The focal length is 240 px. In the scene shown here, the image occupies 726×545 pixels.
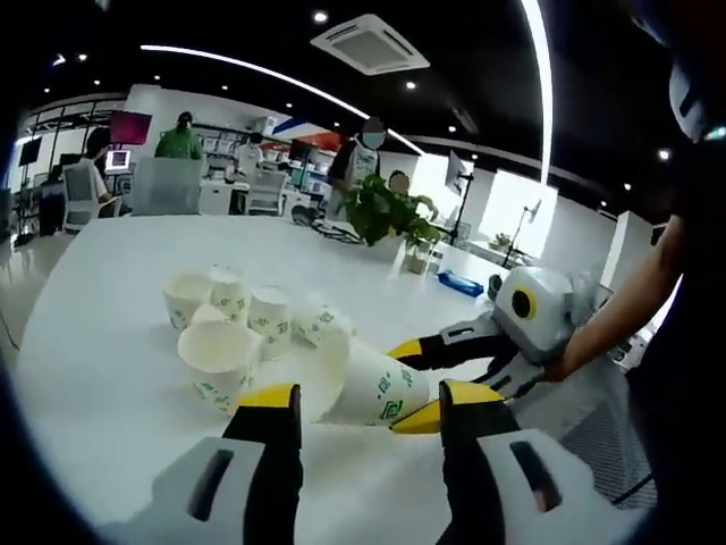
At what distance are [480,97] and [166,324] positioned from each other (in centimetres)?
414.9

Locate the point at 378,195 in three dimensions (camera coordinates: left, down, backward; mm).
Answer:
(-33, -257, -788)

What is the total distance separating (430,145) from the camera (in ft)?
18.42

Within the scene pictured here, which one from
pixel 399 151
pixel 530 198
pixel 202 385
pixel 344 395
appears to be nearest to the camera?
pixel 344 395

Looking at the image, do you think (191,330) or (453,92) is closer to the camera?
(191,330)

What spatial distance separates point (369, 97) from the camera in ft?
12.51

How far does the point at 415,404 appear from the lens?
0.513ft

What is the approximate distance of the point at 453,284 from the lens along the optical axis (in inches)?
31.88

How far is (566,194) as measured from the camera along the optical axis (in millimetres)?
3915

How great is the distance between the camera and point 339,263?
73.7 cm

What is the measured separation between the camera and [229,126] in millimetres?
3752

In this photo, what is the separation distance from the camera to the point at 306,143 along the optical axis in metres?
3.65

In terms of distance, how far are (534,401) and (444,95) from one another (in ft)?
14.05

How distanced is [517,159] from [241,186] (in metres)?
5.27

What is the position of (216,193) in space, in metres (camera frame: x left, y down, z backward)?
(1.727, -0.881, -2.214)

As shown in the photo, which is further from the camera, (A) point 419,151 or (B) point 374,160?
(A) point 419,151

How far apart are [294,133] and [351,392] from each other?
6.48 metres

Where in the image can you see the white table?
(102, 375)
